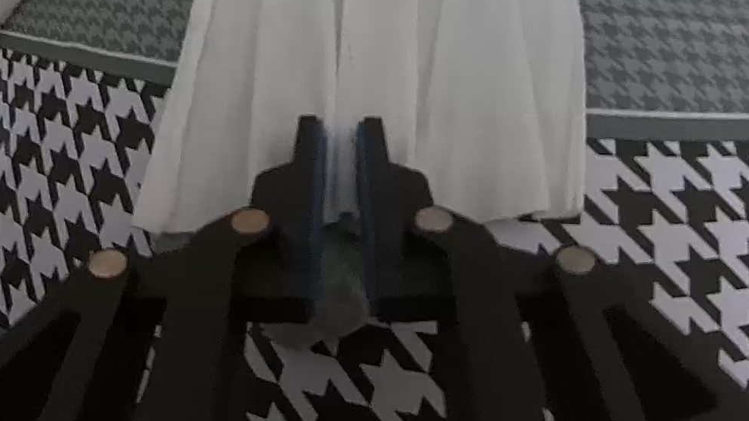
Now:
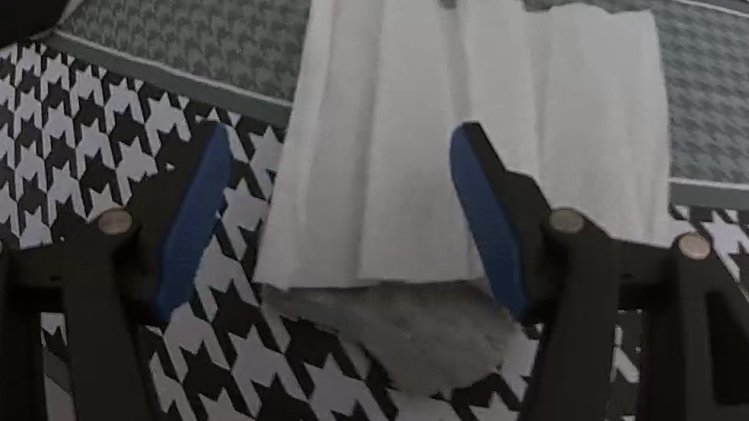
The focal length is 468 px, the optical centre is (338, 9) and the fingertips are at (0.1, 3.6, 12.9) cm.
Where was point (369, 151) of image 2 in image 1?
[252, 98]
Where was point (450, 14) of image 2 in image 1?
out of view
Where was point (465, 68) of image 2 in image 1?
[344, 13]
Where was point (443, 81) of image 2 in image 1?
[328, 24]
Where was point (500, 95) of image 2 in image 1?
[382, 37]
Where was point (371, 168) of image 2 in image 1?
[253, 114]
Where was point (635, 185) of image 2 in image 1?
[541, 121]
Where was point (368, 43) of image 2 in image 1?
out of view
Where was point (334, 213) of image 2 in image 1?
[212, 158]
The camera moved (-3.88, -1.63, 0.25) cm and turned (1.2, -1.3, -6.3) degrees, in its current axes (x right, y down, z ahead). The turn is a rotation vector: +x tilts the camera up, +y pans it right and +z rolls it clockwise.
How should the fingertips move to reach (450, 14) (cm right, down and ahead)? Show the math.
Match in image 1: out of view, so can't triangulate
Estimated depth ≈ 18.3 cm
Right of the camera = (x − centre x) × depth / focal length = (450 − 338) × 18.3 / 468 = 4.4 cm
Down from the camera = (y − centre y) × depth / focal length = (14 − 9) × 18.3 / 468 = 0.2 cm
Offset = (right, down, depth) − fingertips = (4.4, 0.2, 18.3) − (0.1, 3.6, 12.9) = (4.3, -3.4, 5.4) cm
Between the fingers? no
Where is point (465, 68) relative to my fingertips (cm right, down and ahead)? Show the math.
Match in image 1: (344, 13)
Lens distortion: small
Without the rotation = (344, 13) rotated by (-1.2, 1.3, 6.3) degrees = (354, 24)
Disparity in x = 354 − 465 = -111 px
Pixels from centre = 354 − 338 = 16 px
Depth = (focal length × move right − pixels from centre × move ahead) / disparity = (468 × (-3.88) − 16 × 0.25) / (-111) = (-1815.84 − 4) / (-111) = -1819.84 / (-111) = 16.4 cm
Right of the camera ≈ 4.6 cm
Down from the camera ≈ 2.1 cm
Offset = (right, down, depth) − fingertips = (4.6, 2.1, 16.4) − (0.1, 3.6, 12.9) = (4.5, -1.5, 3.5) cm
Between the fingers? no
